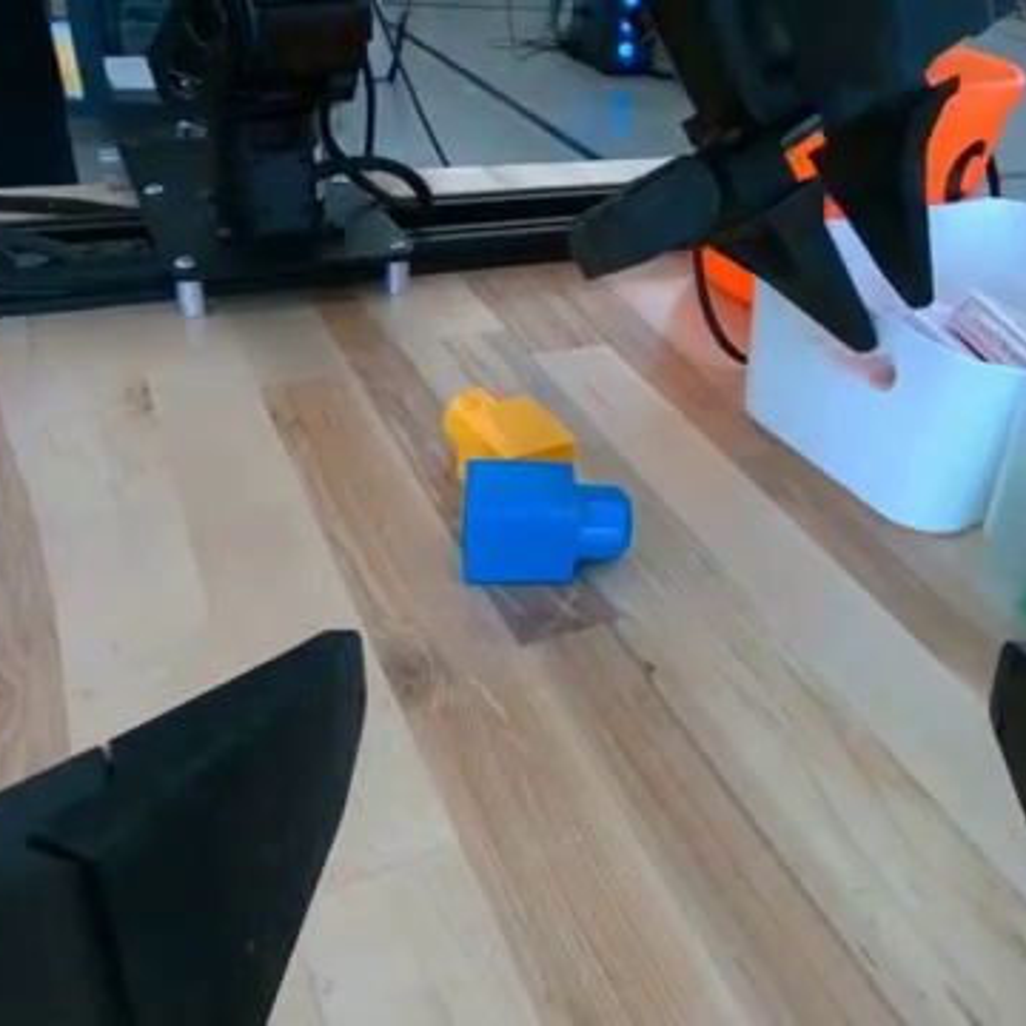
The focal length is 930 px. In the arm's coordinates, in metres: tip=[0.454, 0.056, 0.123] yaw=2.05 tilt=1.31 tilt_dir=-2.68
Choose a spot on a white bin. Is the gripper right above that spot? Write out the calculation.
White bin: pixel (910, 443)
Spot straight below the gripper: below the picture
Gap right in the picture ~ 0.119 m
Gap up in the picture ~ 0.233 m
Picture right, in the arm's axes = (cos(yaw), sin(yaw)) = (cos(2.05), sin(2.05)) = (-0.461, 0.887)
Picture up, in the arm's axes = (-sin(yaw), cos(yaw)) = (-0.887, -0.461)
Move = gap right * picture right + gap up * picture up = 0.119 * (-0.461, 0.887) + 0.233 * (-0.887, -0.461) = (-0.262, -0.002) m
Target = tip + move = (0.454, 0.056) + (-0.262, -0.002) = (0.192, 0.054) m
Distance to move = sqrt((-0.262)**2 + (-0.002)**2) = 0.262 m
Lined up (within 0.02 m)? 0.262 >= 0.02, so no
